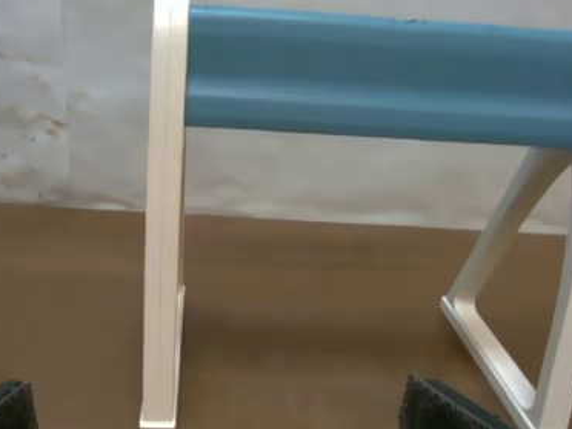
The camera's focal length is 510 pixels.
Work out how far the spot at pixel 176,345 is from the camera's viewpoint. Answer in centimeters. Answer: 34.0 cm
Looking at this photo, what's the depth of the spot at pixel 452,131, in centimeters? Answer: 33.2 cm
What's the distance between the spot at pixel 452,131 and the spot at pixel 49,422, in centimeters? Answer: 34.0 cm
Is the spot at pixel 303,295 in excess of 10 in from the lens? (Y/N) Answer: Y
